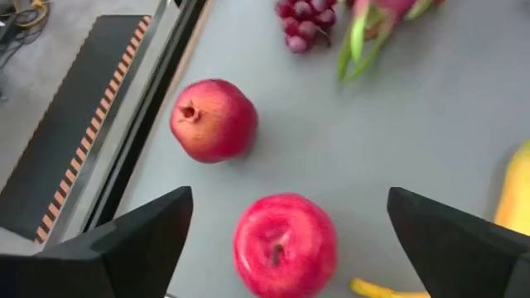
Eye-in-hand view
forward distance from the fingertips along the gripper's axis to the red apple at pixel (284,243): 4.1 cm
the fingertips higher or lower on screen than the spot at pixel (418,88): Lower
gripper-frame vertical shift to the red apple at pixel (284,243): Down: 5.6 cm
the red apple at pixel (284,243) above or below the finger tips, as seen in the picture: Below
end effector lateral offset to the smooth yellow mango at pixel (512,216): Right: 16.2 cm
